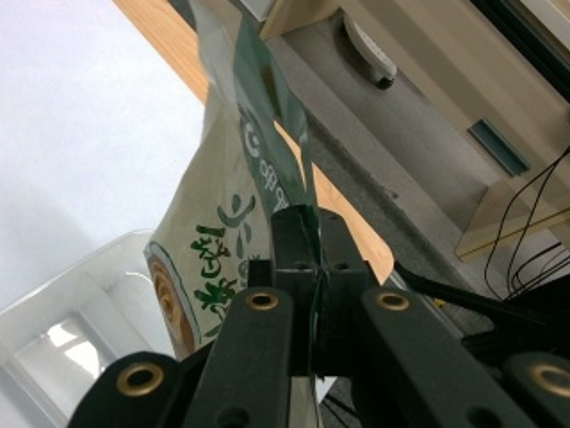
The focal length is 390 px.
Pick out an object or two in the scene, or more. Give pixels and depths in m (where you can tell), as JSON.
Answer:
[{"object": "bin", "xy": [9, 357], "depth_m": 0.221}, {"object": "pouch", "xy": [227, 214]}]

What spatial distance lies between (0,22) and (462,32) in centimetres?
118.0

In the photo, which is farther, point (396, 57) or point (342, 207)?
point (396, 57)

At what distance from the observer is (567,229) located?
1243mm

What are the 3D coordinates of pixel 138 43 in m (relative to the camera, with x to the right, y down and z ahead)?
(-0.153, -0.177, 0.394)

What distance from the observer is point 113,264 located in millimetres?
255

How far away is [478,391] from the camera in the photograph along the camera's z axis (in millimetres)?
51

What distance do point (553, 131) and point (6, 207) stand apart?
131.3 cm

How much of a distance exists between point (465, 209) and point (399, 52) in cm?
75.6

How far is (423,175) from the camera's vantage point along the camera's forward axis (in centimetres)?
164.3

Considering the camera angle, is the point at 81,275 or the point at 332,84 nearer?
the point at 81,275

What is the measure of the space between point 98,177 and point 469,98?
1214 mm

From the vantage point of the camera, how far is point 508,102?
3.811ft

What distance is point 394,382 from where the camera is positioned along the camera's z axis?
0.057m

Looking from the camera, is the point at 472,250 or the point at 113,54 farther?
the point at 472,250

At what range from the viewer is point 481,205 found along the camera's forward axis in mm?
1701

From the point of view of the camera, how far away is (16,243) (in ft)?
0.838

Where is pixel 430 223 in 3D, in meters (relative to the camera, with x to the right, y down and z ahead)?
(0.560, 0.038, 1.518)
